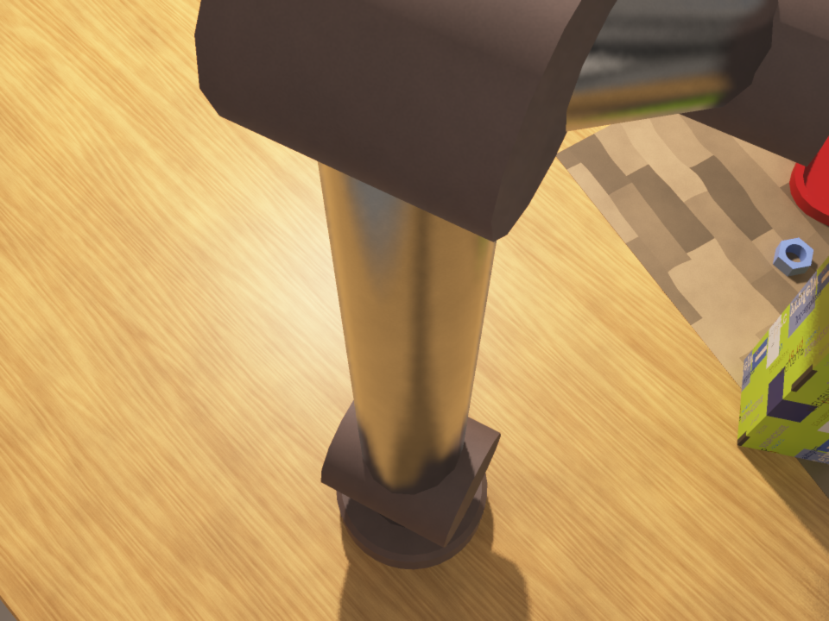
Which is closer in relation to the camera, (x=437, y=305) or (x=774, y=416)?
(x=437, y=305)

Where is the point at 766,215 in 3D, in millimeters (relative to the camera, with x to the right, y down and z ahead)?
(290, -79, 821)

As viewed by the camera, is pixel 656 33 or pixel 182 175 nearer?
pixel 656 33

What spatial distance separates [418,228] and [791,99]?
0.136 m

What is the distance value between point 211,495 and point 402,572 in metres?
0.149

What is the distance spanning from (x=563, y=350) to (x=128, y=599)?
1.198ft

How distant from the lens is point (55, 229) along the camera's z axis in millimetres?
814

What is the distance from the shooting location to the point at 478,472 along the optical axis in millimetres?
604

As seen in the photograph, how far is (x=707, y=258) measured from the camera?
804 mm

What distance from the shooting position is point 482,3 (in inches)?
9.02

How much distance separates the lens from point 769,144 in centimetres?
35.6

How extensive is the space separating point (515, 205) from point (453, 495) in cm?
34.4

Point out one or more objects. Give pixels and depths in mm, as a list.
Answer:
- nut (794, 248): 800 mm

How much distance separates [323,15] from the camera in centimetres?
23.7

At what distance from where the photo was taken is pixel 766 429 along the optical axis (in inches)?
27.46

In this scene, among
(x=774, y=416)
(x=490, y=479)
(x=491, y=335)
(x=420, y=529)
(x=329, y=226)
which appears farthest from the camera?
(x=491, y=335)

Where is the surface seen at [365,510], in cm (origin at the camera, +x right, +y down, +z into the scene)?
(-3.3, 13.7, 68.3)

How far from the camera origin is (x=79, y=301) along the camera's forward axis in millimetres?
787
